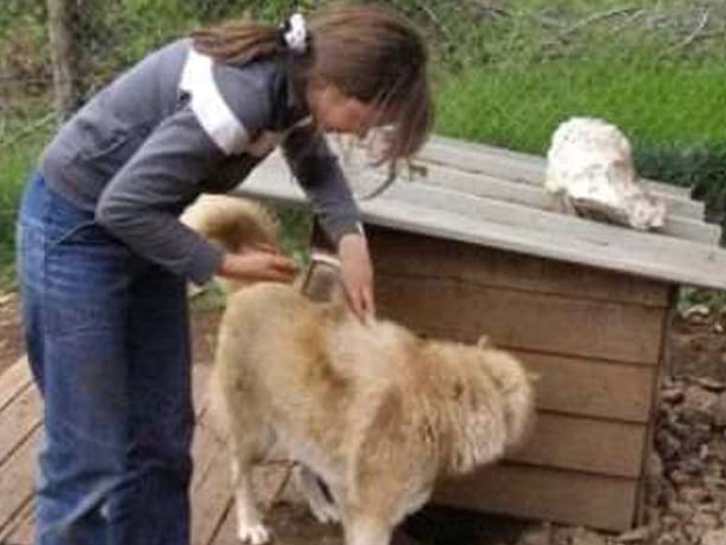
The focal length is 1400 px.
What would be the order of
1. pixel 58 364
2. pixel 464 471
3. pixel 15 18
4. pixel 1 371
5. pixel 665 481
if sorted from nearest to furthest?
1. pixel 58 364
2. pixel 464 471
3. pixel 665 481
4. pixel 1 371
5. pixel 15 18

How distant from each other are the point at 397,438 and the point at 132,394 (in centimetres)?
63

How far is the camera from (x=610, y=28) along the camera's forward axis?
629 cm

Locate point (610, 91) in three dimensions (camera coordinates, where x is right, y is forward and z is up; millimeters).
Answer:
(1102, 6236, 803)

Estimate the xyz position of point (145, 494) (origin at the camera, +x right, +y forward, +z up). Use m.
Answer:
(-0.50, 3.26, -0.52)

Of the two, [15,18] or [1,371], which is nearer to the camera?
[1,371]

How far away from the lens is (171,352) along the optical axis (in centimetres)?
310

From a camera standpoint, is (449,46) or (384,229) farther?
(449,46)

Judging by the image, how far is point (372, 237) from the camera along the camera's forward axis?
371 cm

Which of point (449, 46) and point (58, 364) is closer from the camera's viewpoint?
point (58, 364)

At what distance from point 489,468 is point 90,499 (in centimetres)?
128

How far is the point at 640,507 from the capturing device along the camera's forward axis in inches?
151

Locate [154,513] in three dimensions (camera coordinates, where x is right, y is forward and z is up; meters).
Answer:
(-0.49, 3.30, -0.57)

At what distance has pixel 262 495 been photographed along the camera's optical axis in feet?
12.9

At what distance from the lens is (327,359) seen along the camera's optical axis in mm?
3353

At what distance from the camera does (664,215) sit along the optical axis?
383 centimetres

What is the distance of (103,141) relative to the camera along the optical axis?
2.75m

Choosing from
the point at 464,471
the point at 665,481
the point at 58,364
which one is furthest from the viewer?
the point at 665,481

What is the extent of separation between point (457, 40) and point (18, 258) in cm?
348

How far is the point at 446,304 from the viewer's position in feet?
12.3

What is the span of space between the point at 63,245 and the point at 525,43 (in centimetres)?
377

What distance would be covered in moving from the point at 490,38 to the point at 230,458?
290 cm

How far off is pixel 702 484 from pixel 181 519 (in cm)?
161
